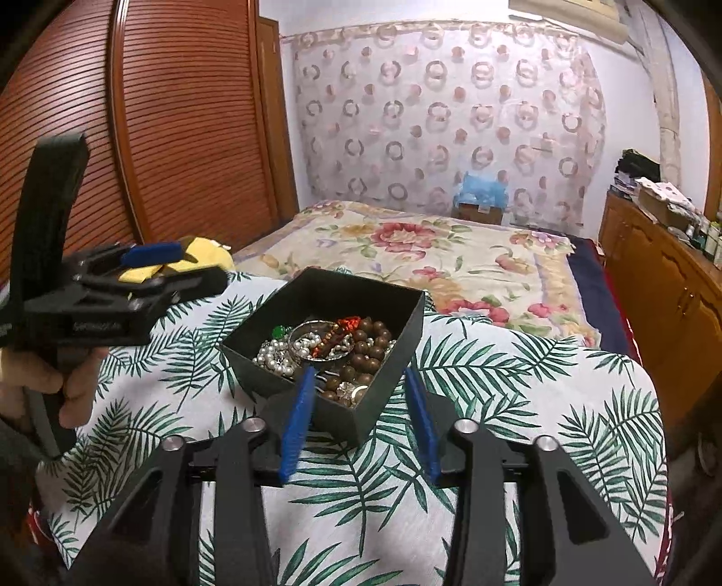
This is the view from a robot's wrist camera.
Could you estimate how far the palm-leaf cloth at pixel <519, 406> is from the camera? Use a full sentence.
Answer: Measured from the camera, the palm-leaf cloth at pixel <519, 406> is 192 millimeters away.
